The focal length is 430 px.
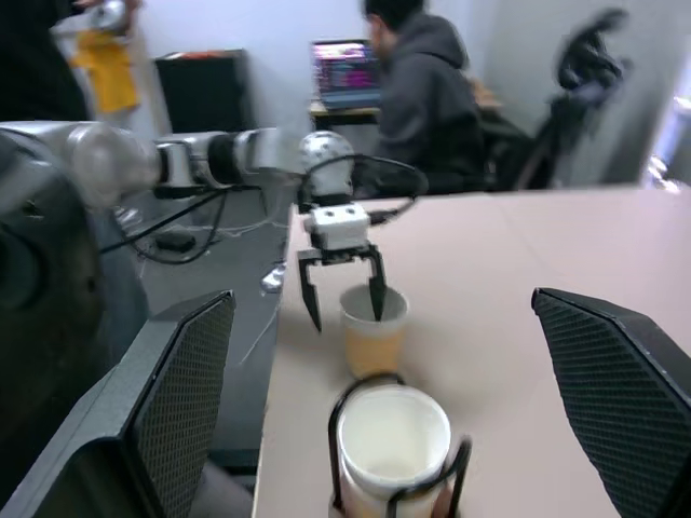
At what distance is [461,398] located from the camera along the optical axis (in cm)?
42.0

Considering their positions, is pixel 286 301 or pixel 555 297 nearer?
pixel 555 297

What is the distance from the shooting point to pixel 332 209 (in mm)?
440

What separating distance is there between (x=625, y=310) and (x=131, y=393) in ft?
0.290

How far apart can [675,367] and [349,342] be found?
38.6cm

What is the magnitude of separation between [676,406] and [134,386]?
0.263 ft

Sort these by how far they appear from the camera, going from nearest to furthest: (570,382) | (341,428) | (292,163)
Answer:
(570,382) → (341,428) → (292,163)

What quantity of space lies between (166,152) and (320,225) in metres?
0.197

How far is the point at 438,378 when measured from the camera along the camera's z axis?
1.448ft

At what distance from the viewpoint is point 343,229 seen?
42.4 centimetres

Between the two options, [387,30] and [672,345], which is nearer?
[672,345]

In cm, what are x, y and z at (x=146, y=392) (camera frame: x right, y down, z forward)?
(-2.9, 2.0, 6.3)

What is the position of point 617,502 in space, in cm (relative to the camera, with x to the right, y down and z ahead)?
(4.9, 4.3, 7.5)

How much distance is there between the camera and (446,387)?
17.00 inches

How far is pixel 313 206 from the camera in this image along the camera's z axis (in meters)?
0.454

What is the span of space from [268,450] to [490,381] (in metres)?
0.231

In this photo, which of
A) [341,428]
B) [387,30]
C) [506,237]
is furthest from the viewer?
[387,30]

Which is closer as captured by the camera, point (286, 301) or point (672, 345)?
point (672, 345)

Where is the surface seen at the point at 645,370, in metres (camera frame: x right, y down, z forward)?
(0.049, 0.018, 0.068)

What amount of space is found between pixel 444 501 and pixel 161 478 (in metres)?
0.301

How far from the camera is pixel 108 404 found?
6.1 cm

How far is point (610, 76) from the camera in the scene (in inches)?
46.76

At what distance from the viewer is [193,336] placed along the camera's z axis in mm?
77
